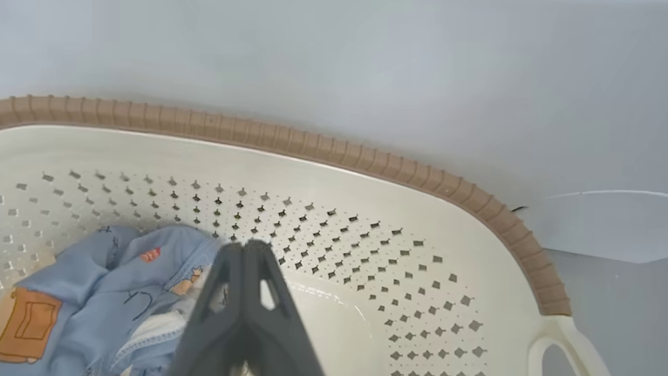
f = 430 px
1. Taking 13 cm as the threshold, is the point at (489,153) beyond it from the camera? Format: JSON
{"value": true}
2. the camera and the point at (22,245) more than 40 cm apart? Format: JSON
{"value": false}
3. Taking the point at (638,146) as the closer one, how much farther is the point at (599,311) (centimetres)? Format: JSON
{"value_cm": 15.9}
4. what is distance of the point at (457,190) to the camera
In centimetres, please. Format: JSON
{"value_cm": 20.3}
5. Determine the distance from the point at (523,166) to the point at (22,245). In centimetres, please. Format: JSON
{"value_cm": 25.1}
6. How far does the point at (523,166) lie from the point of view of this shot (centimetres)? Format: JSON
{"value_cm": 22.4}
